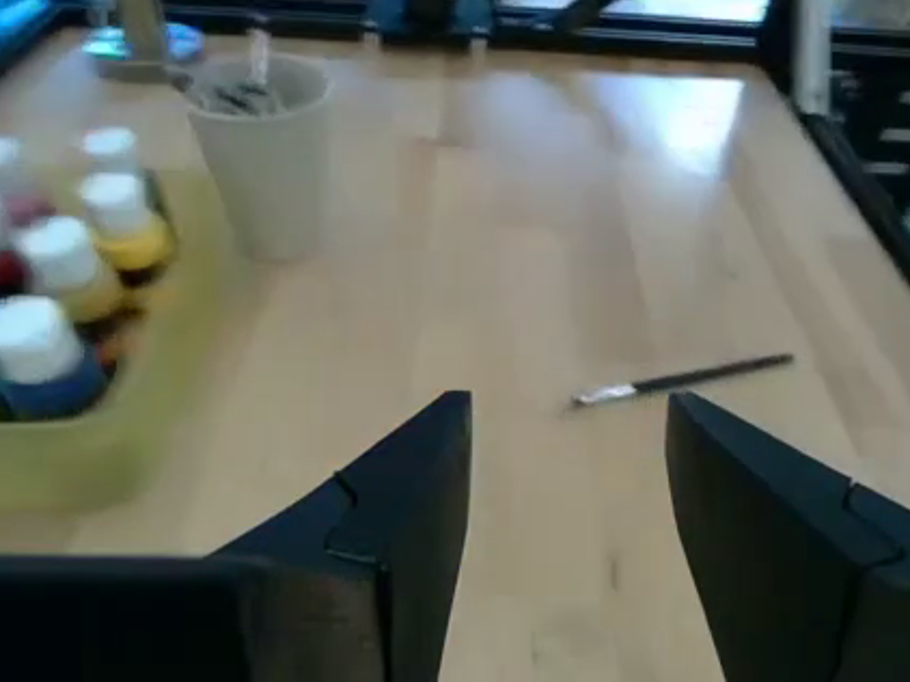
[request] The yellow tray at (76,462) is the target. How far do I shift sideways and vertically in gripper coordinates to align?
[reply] 193 mm left; 111 mm down
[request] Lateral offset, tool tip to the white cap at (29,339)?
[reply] 186 mm left
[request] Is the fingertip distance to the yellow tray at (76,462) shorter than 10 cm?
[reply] no
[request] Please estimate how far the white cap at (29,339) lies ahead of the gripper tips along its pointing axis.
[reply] around 138 mm
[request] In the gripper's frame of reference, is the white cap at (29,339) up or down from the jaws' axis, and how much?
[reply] 46 mm down
